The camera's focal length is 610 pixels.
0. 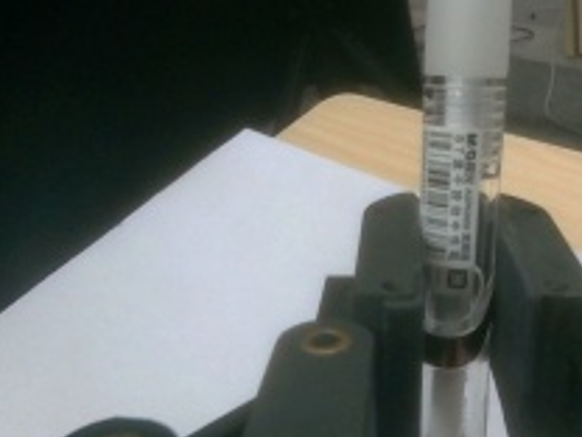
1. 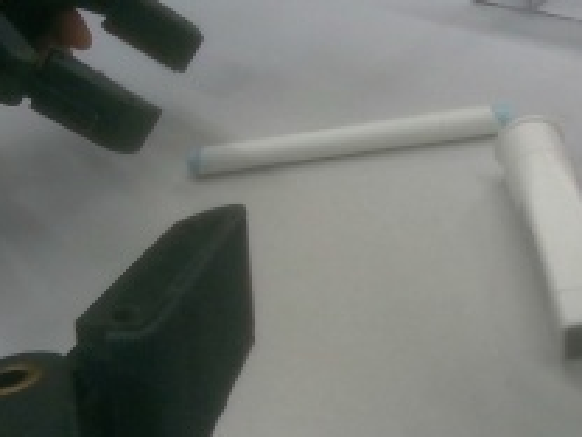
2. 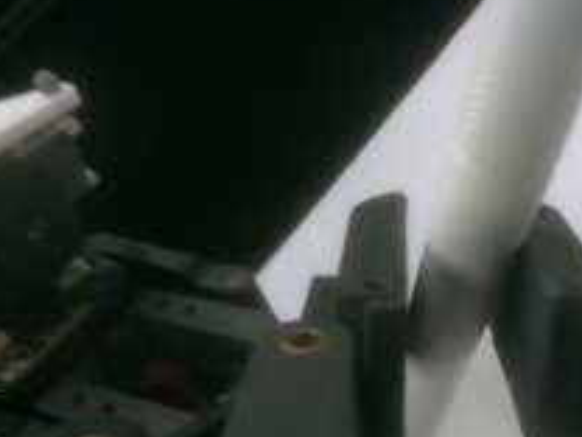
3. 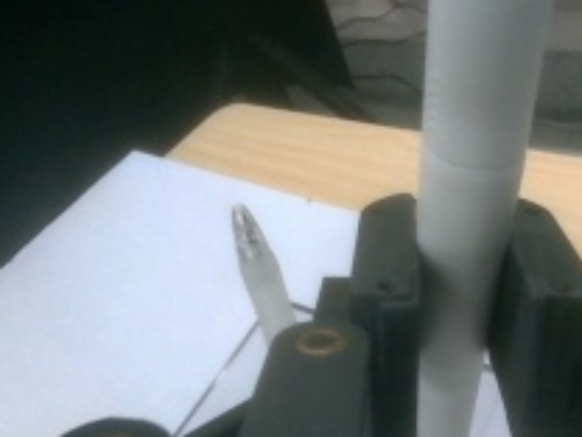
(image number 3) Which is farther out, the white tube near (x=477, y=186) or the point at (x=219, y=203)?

The point at (x=219, y=203)

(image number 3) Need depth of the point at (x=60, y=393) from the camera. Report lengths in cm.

About 36.0 centimeters

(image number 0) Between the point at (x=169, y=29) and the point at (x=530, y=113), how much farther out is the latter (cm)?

About 39.9 centimeters

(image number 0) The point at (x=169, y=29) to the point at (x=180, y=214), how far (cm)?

About 75.4 centimeters

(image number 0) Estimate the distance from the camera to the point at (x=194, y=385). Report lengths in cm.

About 32.5 centimeters

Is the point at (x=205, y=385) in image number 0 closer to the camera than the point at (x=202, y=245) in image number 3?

Yep

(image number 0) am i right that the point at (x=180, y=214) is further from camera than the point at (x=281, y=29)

Nope

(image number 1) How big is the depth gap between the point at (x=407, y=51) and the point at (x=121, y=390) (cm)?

About 25.2 centimeters

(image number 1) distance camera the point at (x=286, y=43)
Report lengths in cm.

About 36.7 centimeters

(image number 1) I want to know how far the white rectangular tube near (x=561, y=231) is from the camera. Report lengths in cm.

About 17.8 centimeters

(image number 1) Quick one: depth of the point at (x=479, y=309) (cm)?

About 19.4 centimeters

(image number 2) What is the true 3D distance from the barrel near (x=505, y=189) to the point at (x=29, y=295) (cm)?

About 14.5 centimeters

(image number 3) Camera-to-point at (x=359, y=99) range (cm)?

About 170.4 centimeters

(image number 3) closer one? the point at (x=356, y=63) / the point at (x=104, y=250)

The point at (x=104, y=250)

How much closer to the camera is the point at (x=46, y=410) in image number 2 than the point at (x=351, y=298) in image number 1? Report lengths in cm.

5.8 centimeters

